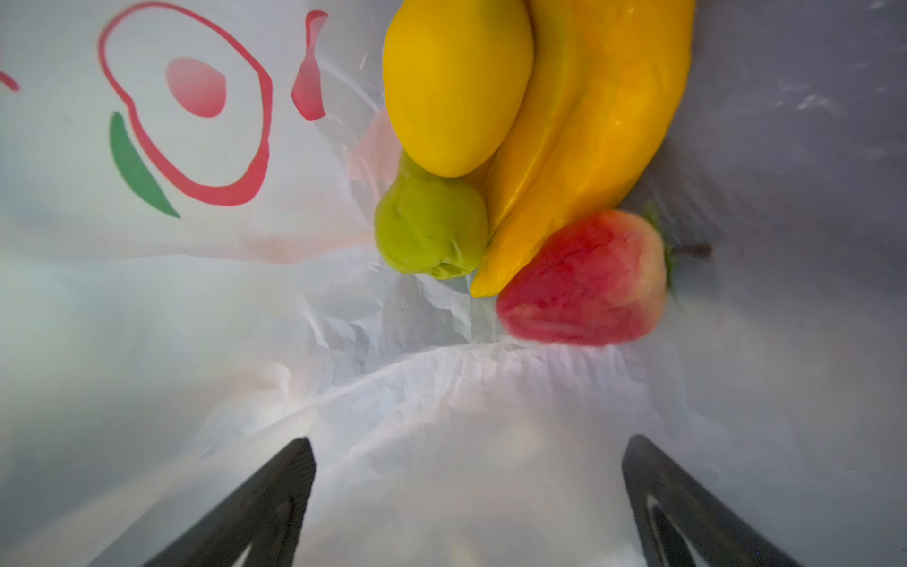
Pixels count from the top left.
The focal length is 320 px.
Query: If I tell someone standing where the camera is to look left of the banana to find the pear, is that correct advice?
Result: yes
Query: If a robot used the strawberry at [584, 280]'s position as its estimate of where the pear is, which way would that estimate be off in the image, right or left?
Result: right
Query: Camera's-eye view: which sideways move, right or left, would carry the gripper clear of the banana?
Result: left
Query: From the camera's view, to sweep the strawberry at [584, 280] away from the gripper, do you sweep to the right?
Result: yes
